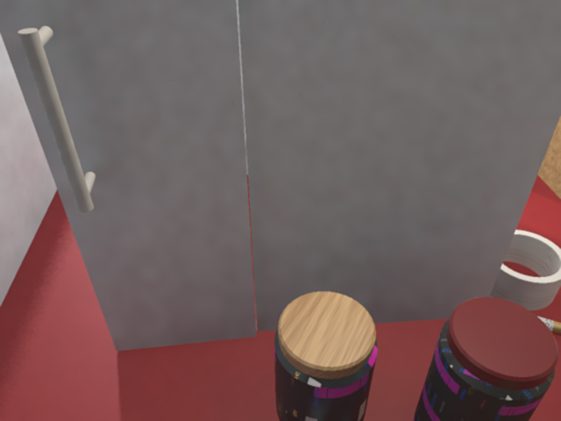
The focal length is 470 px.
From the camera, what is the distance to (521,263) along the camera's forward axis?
0.624 meters

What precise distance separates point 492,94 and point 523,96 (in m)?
0.027

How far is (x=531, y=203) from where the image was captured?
0.730 m

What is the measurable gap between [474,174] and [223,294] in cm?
26.8

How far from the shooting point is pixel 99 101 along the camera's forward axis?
1.127 feet

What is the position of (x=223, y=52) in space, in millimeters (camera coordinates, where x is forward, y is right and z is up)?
(332, -40, 112)

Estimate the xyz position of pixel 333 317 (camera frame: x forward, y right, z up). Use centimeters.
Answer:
(40.1, 4.5, -9.0)

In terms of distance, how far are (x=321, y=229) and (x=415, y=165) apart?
0.105 metres

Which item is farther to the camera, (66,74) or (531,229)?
(531,229)

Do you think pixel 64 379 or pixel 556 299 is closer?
pixel 64 379

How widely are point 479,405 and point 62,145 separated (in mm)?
351

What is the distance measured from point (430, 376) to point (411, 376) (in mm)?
109

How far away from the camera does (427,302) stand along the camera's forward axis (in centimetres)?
53.3

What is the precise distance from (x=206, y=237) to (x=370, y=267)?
175mm

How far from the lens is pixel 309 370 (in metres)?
0.368

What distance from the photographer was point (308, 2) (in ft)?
1.068

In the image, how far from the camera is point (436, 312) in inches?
21.51

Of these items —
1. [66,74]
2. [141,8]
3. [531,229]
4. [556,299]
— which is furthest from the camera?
[531,229]

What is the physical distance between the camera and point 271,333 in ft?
1.769

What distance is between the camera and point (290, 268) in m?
0.484

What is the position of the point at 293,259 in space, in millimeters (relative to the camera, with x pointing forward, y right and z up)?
(476, 13, -49)

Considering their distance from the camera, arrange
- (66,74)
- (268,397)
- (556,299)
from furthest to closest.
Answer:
(556,299) > (268,397) > (66,74)

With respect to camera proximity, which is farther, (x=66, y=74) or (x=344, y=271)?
(x=344, y=271)
